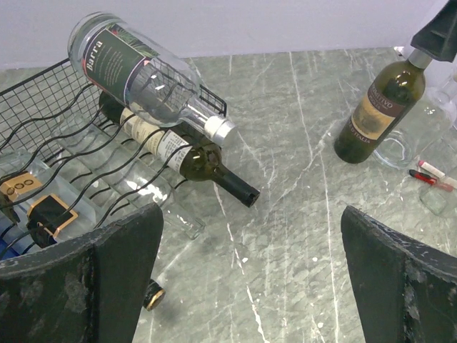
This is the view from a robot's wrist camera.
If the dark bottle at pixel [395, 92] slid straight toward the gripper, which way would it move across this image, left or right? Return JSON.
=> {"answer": "left"}
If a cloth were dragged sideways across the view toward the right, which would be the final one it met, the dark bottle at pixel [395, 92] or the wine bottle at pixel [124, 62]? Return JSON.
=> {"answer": "the dark bottle"}
